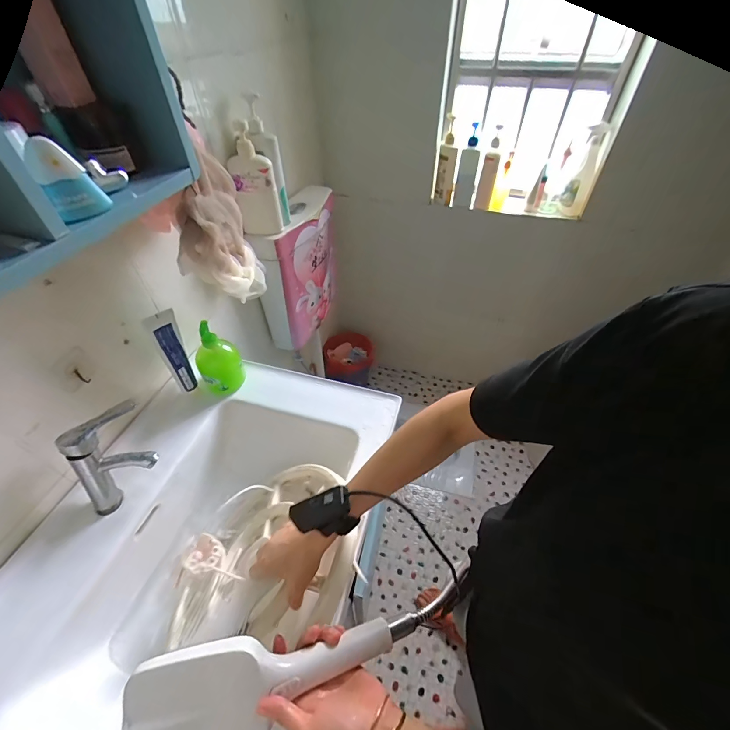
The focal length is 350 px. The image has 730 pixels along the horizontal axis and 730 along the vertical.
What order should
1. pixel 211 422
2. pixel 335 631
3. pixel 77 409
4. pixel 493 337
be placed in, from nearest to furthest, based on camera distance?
1. pixel 335 631
2. pixel 77 409
3. pixel 211 422
4. pixel 493 337

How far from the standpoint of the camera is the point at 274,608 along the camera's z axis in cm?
46.8

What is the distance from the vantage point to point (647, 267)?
149.0 cm

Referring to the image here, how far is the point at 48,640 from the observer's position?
47.3 cm

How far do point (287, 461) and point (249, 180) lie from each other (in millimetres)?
609

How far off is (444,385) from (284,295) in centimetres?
104.0

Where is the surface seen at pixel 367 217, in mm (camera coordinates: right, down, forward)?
(9, -565, 1345)

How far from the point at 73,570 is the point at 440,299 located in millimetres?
1398

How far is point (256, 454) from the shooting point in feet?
2.34

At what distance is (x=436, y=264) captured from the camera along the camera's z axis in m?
1.56

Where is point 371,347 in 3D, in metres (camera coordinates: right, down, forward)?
(0.031, -0.086, 1.704)

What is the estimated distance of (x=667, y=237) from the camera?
4.502 feet

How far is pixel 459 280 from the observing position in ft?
4.75

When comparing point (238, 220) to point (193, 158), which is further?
point (238, 220)

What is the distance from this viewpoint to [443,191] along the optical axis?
3.856 feet

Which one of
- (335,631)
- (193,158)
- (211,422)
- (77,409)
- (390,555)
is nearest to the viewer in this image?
(335,631)

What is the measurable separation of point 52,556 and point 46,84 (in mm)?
621

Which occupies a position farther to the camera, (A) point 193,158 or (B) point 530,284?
(B) point 530,284

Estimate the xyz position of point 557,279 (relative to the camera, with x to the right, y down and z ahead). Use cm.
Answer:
(80.0, -35.3, 145.4)

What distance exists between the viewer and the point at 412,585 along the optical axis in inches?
46.63

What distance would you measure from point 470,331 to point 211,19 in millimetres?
1445

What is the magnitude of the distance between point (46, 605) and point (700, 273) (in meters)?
2.30
